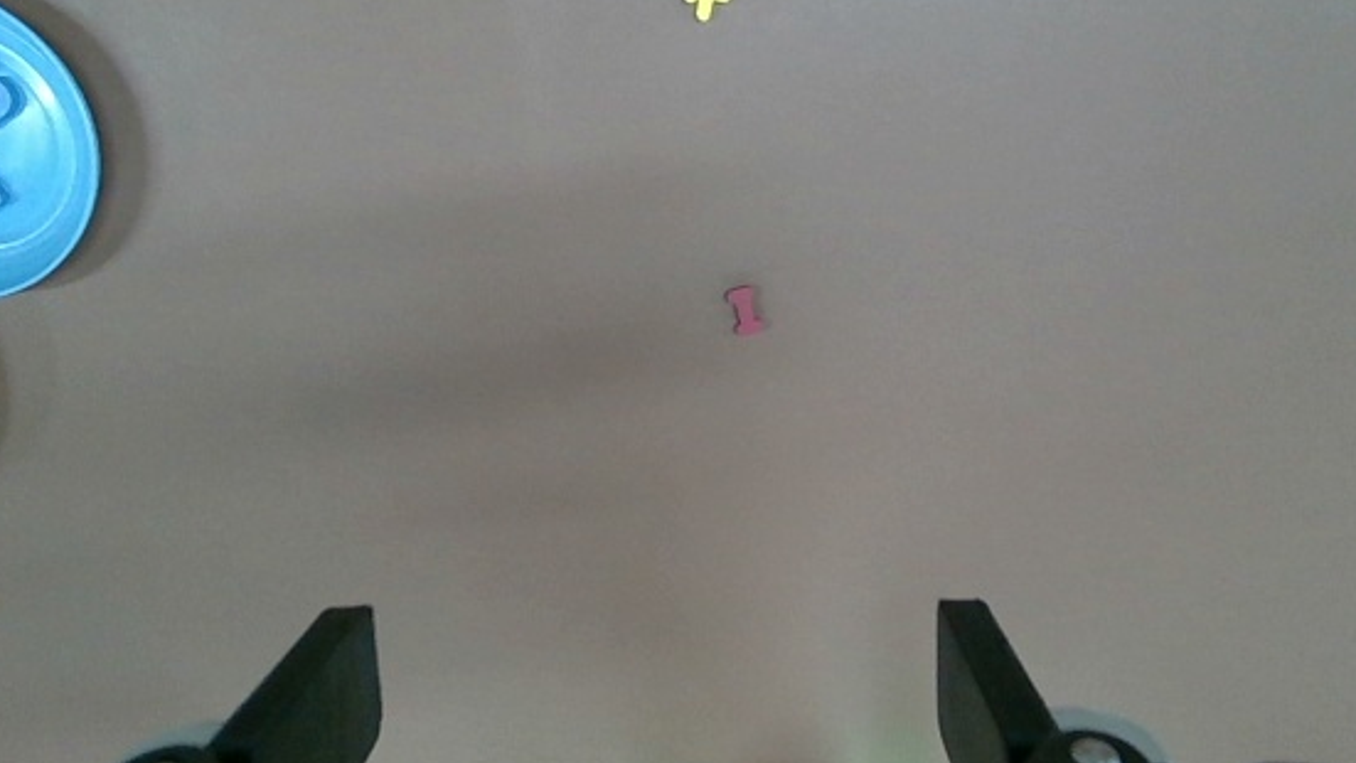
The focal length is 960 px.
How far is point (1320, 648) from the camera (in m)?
0.692
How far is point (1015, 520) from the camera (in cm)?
66.9
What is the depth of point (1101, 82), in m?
0.595
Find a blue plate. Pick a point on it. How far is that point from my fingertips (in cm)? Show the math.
Where the fingertips would meet: pixel (656, 619), depth ~ 16.4 cm
Blue plate: pixel (11, 131), depth ~ 60.2 cm
Ahead = object depth - fingertip depth = 60.2 - 16.4 = 43.8 cm
Right of the fingertips ~ -44.2 cm
Down from the fingertips ~ -15.0 cm
Distance = sqrt(ahead**2 + right**2 + down**2) = sqrt(43.8**2 + (-44.2)**2 + (-15.0)**2) = 64.0 cm
